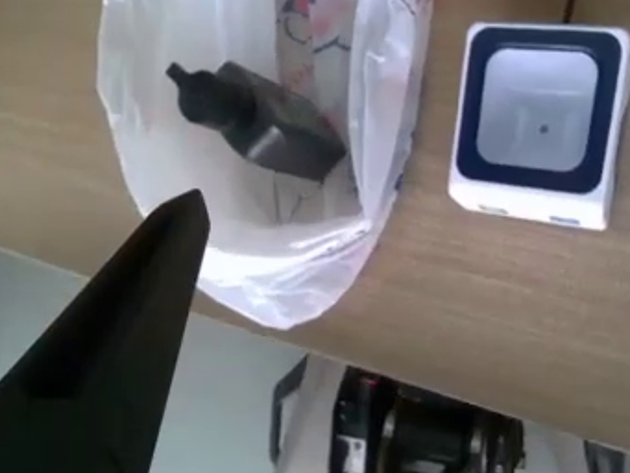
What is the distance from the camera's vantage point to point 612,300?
1.191 ft

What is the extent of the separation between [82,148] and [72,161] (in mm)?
16

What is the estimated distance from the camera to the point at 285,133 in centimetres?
38.9

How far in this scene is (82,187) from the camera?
58.2 centimetres

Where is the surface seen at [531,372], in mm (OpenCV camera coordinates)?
(144, 90, 385)

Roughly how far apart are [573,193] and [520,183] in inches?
1.20

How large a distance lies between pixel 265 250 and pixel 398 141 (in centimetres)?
11.3

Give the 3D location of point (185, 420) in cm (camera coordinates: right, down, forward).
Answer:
(-28.8, 41.9, 142.2)

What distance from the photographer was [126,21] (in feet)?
1.588

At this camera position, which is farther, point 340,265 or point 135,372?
point 340,265

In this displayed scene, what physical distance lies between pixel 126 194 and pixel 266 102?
222mm

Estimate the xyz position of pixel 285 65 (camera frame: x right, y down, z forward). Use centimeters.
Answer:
(-2.1, -13.4, 47.8)

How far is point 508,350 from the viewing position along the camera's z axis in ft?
1.286

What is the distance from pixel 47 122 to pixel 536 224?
0.468 meters

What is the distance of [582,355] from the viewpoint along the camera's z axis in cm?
37.0

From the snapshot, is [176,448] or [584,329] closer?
[584,329]

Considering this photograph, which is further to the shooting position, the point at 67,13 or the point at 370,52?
the point at 67,13

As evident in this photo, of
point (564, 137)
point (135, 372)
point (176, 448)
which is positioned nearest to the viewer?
point (135, 372)

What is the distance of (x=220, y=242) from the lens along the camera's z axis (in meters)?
0.390

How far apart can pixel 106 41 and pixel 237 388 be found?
3.295 ft

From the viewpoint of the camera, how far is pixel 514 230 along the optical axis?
39.5 centimetres

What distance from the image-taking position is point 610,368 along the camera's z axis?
36.1cm

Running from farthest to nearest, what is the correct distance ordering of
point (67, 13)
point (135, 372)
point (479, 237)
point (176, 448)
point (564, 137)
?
point (176, 448) > point (67, 13) > point (479, 237) > point (564, 137) > point (135, 372)
